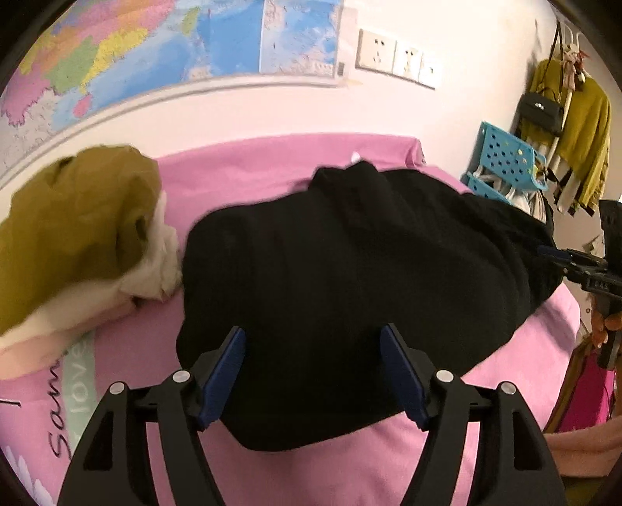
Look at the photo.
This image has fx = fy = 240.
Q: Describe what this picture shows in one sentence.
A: A gripper reaches toward a black garment spread on a pink sheet, with folded clothes to the left, a map on the wall and more clothes hanging in the background.
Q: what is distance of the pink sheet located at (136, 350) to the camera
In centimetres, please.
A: 14.3 centimeters
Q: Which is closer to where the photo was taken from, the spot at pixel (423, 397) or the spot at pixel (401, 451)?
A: the spot at pixel (423, 397)
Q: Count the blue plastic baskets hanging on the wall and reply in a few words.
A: One blue basket
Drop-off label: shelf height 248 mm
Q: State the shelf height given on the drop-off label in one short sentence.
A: The shelf height is 248 mm.
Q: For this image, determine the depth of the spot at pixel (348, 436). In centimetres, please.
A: 12.7 centimeters
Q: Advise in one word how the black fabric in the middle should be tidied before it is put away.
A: Fold
